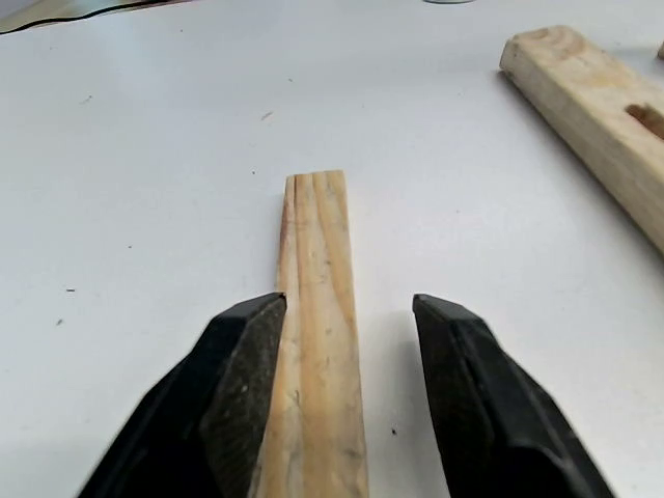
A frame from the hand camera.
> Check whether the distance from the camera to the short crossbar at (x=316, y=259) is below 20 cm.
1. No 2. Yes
2
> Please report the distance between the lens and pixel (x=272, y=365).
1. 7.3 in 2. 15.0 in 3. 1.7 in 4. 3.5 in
4
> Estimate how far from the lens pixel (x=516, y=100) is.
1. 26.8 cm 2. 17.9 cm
2
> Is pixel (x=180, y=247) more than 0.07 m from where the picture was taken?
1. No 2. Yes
2
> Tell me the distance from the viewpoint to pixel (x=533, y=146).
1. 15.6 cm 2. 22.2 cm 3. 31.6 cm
1
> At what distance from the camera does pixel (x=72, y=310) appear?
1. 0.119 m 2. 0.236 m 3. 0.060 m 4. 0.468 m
1
